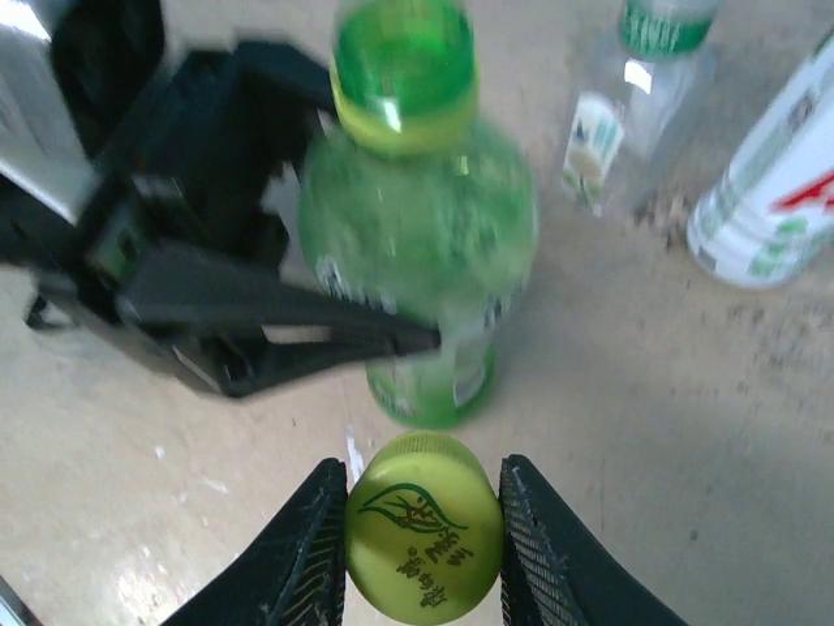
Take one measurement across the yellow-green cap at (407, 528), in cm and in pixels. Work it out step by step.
Physical span ≈ 2.7 cm
Edge pixels: (345, 528), (502, 528)
Span in the image = 502 − 345 = 157 px
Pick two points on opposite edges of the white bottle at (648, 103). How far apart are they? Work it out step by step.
Physical span ≈ 6.7 cm
Edge pixels: (580, 77), (695, 121)
Span in the image = √((695 − 580)² + (121 − 77)²) = 123 px
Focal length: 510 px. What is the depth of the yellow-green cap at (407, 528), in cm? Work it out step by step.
Depth = focal length × physical span / span in the image = 510 × 2.7 / 157 = 8.8 cm
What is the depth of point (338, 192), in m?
0.126
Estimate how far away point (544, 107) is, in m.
0.376
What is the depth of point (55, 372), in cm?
30.7
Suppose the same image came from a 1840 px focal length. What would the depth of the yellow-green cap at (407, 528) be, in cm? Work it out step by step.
Depth = focal length × physical span / span in the image = 1840 × 2.7 / 157 = 31.6 cm
